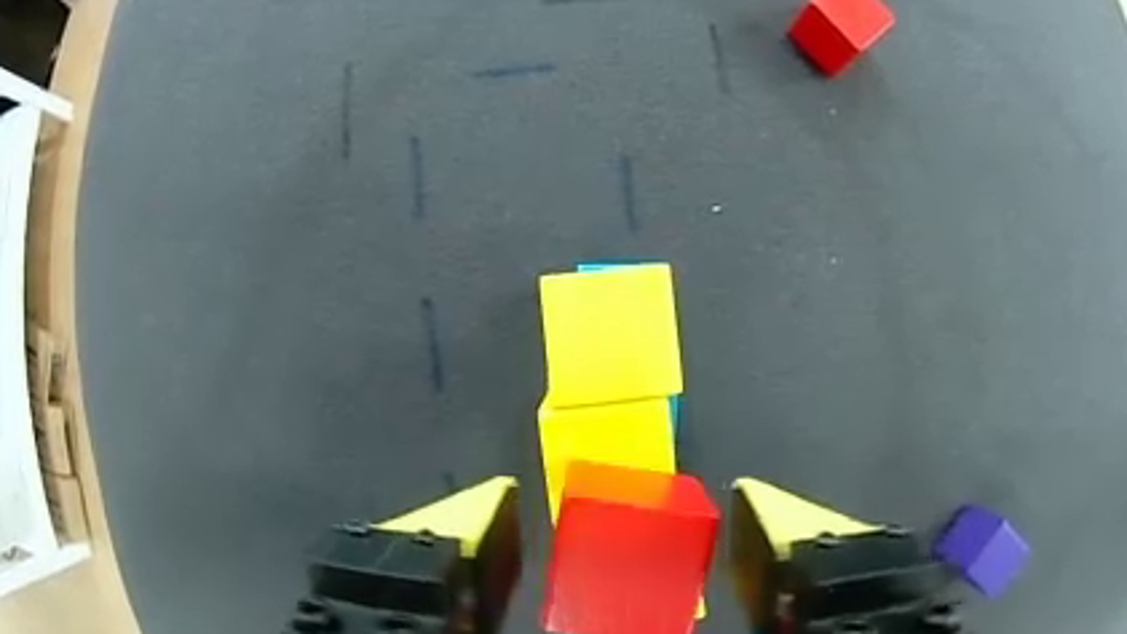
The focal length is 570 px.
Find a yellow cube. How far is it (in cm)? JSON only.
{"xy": [611, 341], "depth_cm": 12.8}
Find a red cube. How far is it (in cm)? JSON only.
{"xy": [844, 20], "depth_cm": 20.2}
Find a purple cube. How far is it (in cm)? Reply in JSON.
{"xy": [981, 544], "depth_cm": 19.2}
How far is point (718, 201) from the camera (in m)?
0.22
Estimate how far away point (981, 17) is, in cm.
24.5
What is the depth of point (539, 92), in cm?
22.2
